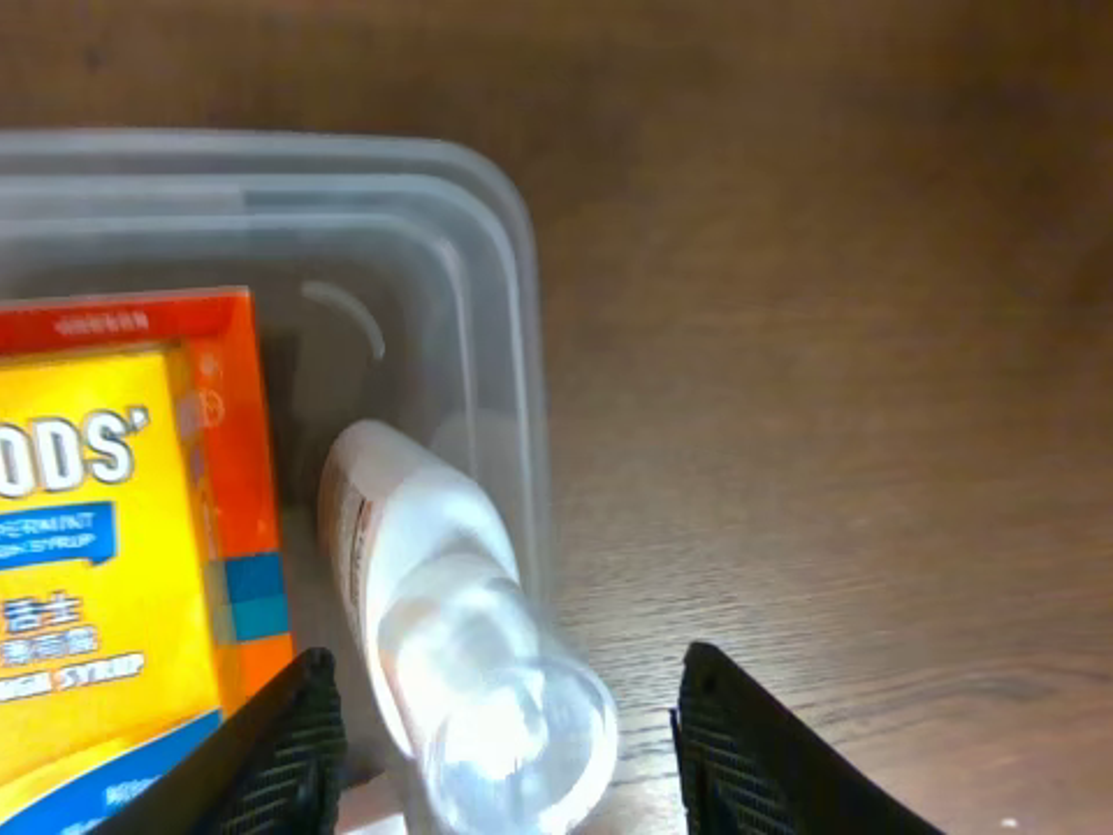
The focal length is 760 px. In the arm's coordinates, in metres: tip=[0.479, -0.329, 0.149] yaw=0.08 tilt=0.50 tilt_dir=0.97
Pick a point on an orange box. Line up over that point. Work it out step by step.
Orange box: at (202, 316)
Spot straight below the gripper: (448, 609)
Gap right in the image ~ -0.042 m
Gap up in the image ~ 0.052 m
Image right, in the arm's axes = (cos(yaw), sin(yaw)) = (cos(0.08), sin(0.08)) = (0.997, 0.080)
Image up, in the arm's axes = (-sin(yaw), cos(yaw)) = (-0.080, 0.997)
Move = gap right * image right + gap up * image up = -0.042 * (0.997, 0.080) + 0.052 * (-0.080, 0.997) = (-0.046, 0.048) m
New position = tip + move = (0.479, -0.329) + (-0.046, 0.048) = (0.433, -0.281) m
Length of the move = sqrt((-0.046)**2 + 0.048**2) = 0.066 m
Lined up to begin with (within 0.02 m)? 0.066 >= 0.02, so no
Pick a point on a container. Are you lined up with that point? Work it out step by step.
Container: at (186, 216)
Spot straight below the gripper: (448, 609)
Gap right in the image ~ -0.049 m
Gap up in the image ~ 0.083 m
Image right, in the arm's axes = (cos(yaw), sin(yaw)) = (cos(0.08), sin(0.08)) = (0.997, 0.080)
Image up, in the arm's axes = (-sin(yaw), cos(yaw)) = (-0.080, 0.997)
Move = gap right * image right + gap up * image up = -0.049 * (0.997, 0.080) + 0.083 * (-0.080, 0.997) = (-0.055, 0.079) m
New position = tip + move = (0.479, -0.329) + (-0.055, 0.079) = (0.424, -0.250) m
Length of the move = sqrt((-0.055)**2 + 0.079**2) = 0.096 m
Lined up (within 0.02 m)? 0.096 >= 0.02, so no
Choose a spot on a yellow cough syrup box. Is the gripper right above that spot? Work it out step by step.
Yellow cough syrup box: at (17, 467)
Spot straight below the gripper: (448, 609)
Gap right in the image ~ -0.070 m
Gap up in the image ~ 0.022 m
Image right, in the arm's axes = (cos(yaw), sin(yaw)) = (cos(0.08), sin(0.08)) = (0.997, 0.080)
Image up, in the arm's axes = (-sin(yaw), cos(yaw)) = (-0.080, 0.997)
Move = gap right * image right + gap up * image up = -0.070 * (0.997, 0.080) + 0.022 * (-0.080, 0.997) = (-0.072, 0.016) m
New position = tip + move = (0.479, -0.329) + (-0.072, 0.016) = (0.407, -0.313) m
Length of the move = sqrt((-0.072)**2 + 0.016**2) = 0.074 m
Lined up (within 0.02 m)? 0.074 >= 0.02, so no
